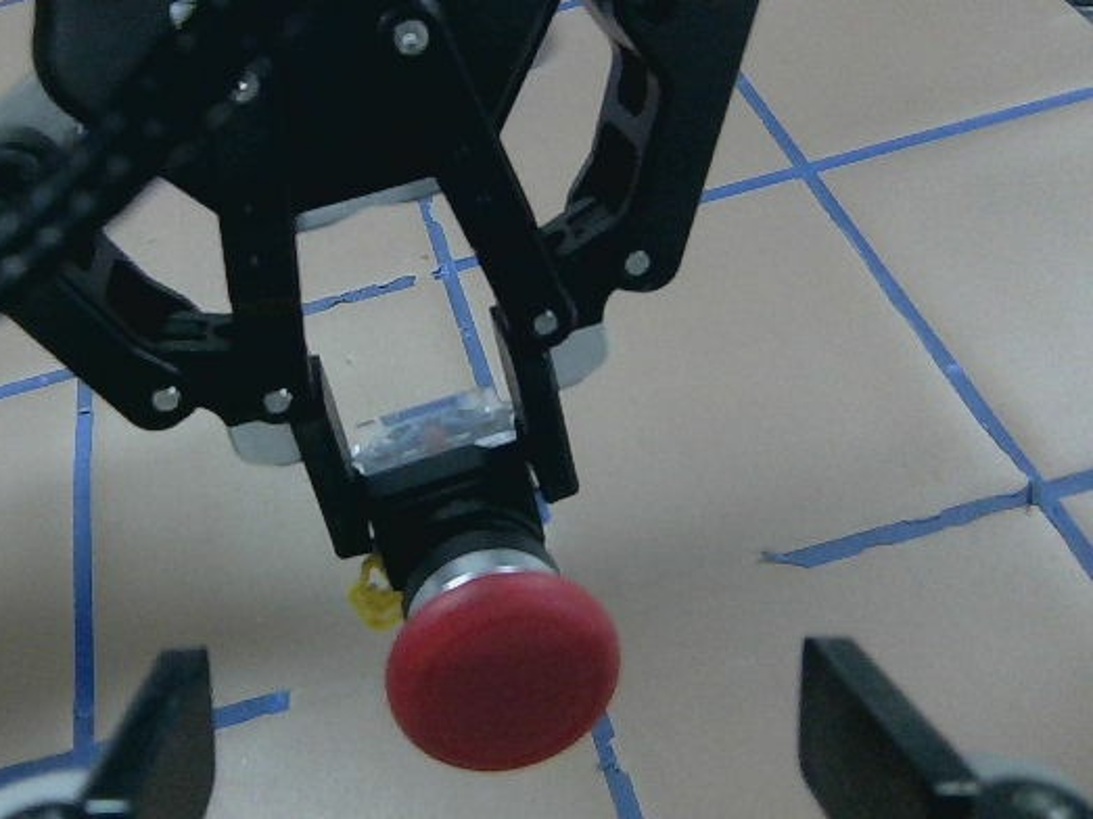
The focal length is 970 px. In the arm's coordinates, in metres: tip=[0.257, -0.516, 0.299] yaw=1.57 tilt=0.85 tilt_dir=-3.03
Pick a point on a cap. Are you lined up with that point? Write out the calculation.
Cap: at (500, 663)
Where the gripper would land if lowered straight down: (499, 667)
Error right in the picture ≈ 0.000 m
Error up in the picture ≈ -0.001 m
Picture right, in the arm's axes = (cos(yaw), sin(yaw)) = (cos(1.57), sin(1.57)) = (0.001, 1.000)
Picture up, in the arm's axes = (-sin(yaw), cos(yaw)) = (-1.000, 0.001)
Move = error right · picture right + error up · picture up = 0.000 · (0.001, 1.000) + (-0.001) · (-1.000, 0.001) = (0.001, 0.000) m
New position = tip + move = (0.257, -0.516) + (0.001, 0.000) = (0.258, -0.516) m
Length of the move = √(0.001² + 0.000²) = 0.001 m
Lined up (within 0.02 m)? 0.001 < 0.02, so yes
